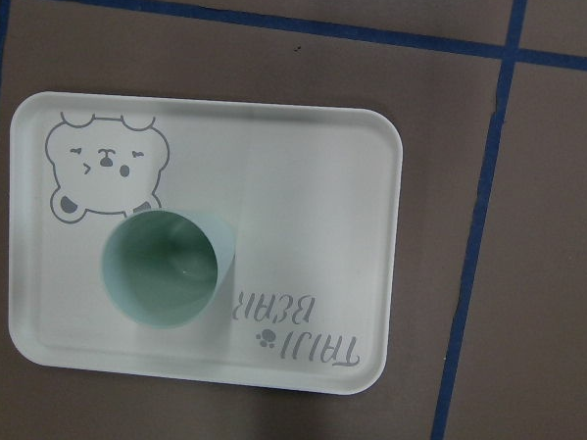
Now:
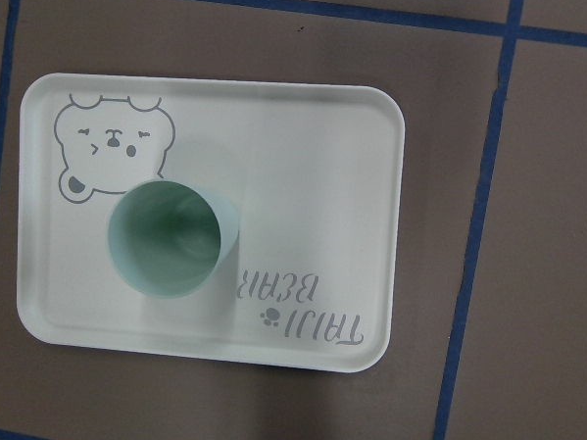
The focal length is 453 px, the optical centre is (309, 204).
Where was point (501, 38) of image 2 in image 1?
[499, 61]
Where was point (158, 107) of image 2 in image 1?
[152, 126]
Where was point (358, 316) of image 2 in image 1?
[354, 337]
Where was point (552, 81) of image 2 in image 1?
[550, 105]
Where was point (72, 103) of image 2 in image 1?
[63, 121]
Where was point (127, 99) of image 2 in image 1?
[121, 118]
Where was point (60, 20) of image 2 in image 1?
[50, 36]
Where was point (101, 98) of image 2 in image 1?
[93, 117]
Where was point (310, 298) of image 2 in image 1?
[306, 319]
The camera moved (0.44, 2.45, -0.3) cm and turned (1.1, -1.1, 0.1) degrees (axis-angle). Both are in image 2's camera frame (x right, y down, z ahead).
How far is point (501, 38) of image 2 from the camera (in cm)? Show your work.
In image 1: (499, 61)
Lens distortion: small
With the camera's turn undone = (499, 61) rotated by (-1.1, 1.1, -0.1) degrees = (508, 69)
Parallax in y = 69 - 38 = 31 px
Pixels from centre = 69 - 204 = -135 px
Depth = (focal length × move down - pixels from centre × move ahead) / parallax = (453 × 2.45 - (-135) × (-0.3)) / 31 = (1109.85 - 40.5) / 31 = 1069.35 / 31 = 34.5 cm
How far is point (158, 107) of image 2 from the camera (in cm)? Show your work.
In image 1: (152, 126)
Lens distortion: small
With the camera's turn undone = (152, 126) rotated by (-1.1, 1.1, -0.1) degrees = (162, 136)
Parallax in y = 136 - 107 = 29 px
Pixels from centre = 136 - 204 = -68 px
Depth = (focal length × move down - pixels from centre × move ahead) / parallax = (453 × 2.45 - (-68) × (-0.3)) / 29 = (1109.85 - 20.4) / 29 = 1089.45 / 29 = 37.6 cm
